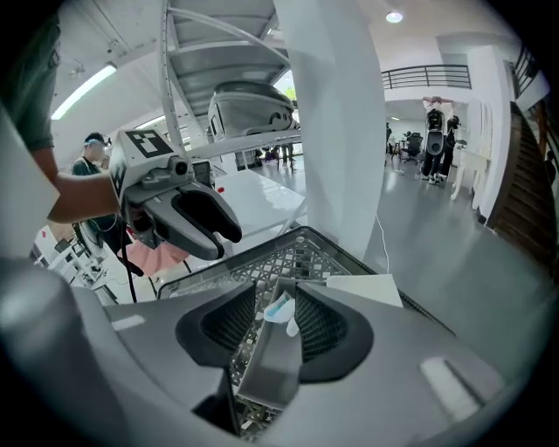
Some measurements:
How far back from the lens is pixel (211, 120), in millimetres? Estimated at 559 millimetres.
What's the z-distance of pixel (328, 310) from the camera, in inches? That's 2.7 inches.
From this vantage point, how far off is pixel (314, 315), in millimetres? Looks like 82 millimetres.
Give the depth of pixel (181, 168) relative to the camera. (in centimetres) 15.8 centimetres.
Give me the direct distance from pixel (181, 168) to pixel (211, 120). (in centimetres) The distance is about 64.6 centimetres.
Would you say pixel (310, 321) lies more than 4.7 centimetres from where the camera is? yes
